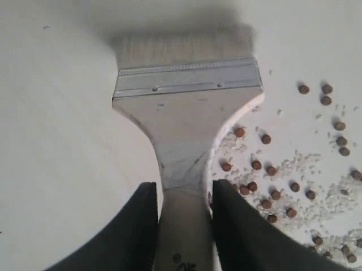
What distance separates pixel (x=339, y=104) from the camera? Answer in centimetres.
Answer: Close to 23.1cm.
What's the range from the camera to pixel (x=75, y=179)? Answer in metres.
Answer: It's about 0.226m away.
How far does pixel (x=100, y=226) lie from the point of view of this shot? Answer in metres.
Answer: It's roughly 0.231m from the lens.
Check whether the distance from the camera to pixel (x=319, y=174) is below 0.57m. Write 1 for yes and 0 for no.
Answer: 1
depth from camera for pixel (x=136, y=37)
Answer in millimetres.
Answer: I'd say 217mm.
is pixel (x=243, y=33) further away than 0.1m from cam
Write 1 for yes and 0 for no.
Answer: 1
